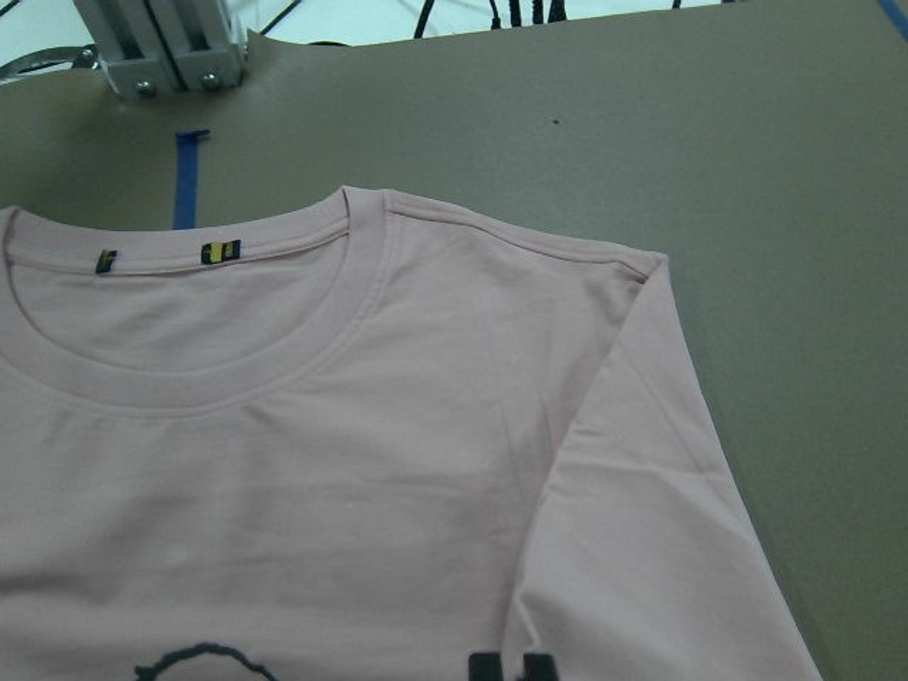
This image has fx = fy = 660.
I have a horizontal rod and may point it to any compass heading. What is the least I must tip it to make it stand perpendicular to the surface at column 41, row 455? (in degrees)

89

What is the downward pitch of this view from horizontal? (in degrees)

61

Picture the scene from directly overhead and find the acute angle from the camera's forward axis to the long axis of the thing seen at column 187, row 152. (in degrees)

3

